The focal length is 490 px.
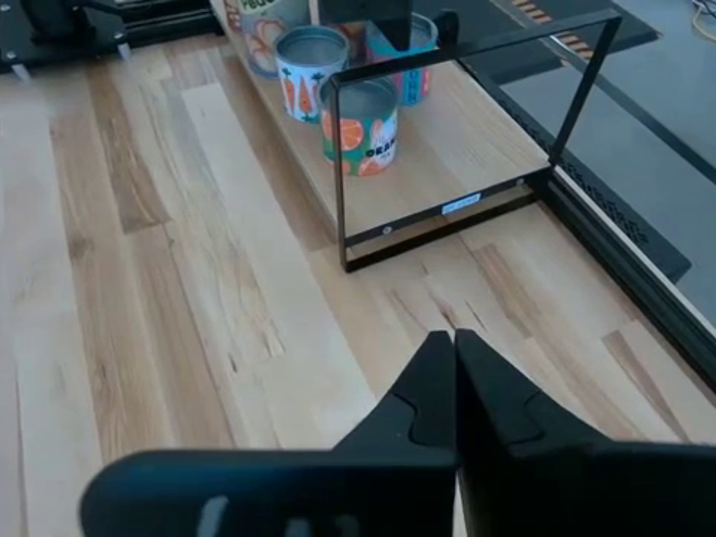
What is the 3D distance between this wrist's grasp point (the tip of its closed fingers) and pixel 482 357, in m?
0.020

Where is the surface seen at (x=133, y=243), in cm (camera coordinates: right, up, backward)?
(-18.8, 2.1, -42.5)

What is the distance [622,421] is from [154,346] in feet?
1.122

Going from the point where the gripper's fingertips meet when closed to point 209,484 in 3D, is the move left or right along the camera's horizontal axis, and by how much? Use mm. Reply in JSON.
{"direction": "left", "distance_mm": 31}

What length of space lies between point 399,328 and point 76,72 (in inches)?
18.99

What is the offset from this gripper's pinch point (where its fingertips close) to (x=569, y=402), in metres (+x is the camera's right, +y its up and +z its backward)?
(0.132, -0.077, -0.228)

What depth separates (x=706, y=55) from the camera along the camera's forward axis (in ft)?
7.167

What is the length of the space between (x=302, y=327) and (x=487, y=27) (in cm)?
238.3

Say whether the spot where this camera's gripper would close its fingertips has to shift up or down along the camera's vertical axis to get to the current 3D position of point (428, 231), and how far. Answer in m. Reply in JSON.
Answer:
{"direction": "up", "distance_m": 0.051}

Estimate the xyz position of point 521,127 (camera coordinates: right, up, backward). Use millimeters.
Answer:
(165, 142, -475)

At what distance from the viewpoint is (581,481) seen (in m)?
0.041

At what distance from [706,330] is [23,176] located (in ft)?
1.981

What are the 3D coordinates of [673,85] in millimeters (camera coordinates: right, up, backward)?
(1399, 812, -2027)

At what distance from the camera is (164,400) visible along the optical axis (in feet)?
1.129

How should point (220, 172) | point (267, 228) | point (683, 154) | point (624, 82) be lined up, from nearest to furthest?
point (267, 228)
point (220, 172)
point (683, 154)
point (624, 82)

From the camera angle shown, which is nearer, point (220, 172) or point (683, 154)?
point (220, 172)

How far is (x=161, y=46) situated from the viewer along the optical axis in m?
0.603

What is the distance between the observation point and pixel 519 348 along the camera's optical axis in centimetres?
36.1

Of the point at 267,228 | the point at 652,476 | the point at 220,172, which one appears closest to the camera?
the point at 652,476

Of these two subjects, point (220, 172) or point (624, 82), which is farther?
point (624, 82)

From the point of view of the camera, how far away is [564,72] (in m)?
2.012

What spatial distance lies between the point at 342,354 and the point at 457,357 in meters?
0.278

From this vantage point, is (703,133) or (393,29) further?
(703,133)

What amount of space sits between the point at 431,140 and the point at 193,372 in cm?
27.4

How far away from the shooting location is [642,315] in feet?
1.229

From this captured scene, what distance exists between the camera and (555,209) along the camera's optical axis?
0.435 metres

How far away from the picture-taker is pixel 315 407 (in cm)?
33.8
